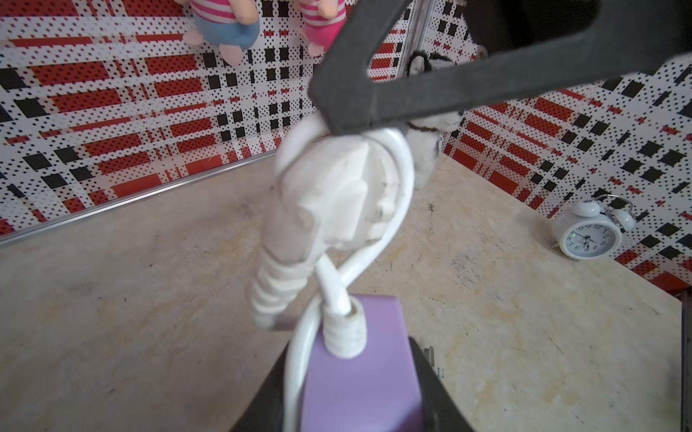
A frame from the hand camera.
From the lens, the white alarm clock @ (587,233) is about 42.1 centimetres away.
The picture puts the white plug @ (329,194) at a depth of 6.0 centimetres.
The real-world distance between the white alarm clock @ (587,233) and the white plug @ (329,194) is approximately 55.3 centimetres.
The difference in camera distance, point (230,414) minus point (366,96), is 18.0 centimetres.
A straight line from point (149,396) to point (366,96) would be 34.0 centimetres long.
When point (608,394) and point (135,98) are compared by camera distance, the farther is point (135,98).
